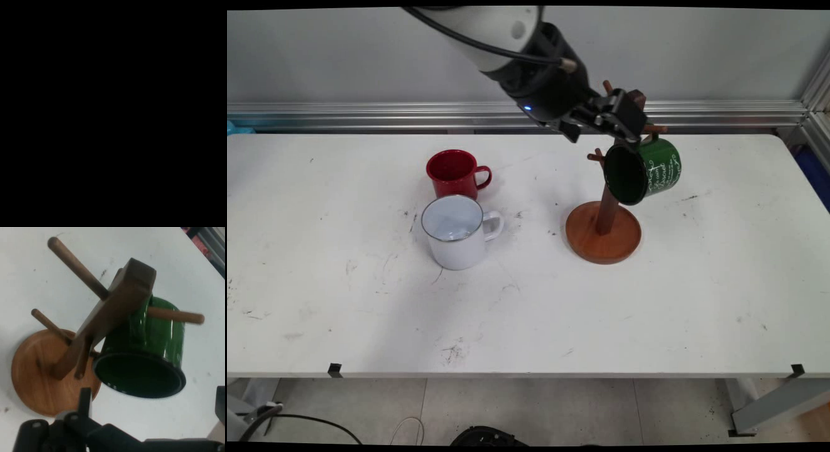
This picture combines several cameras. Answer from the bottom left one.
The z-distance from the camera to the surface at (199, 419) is 21.7 inches.
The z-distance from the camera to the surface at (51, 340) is 19.1 inches.
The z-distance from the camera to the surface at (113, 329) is 10.5 inches.
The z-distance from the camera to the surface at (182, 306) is 24.9 inches.
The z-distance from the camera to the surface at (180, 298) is 25.1 inches.
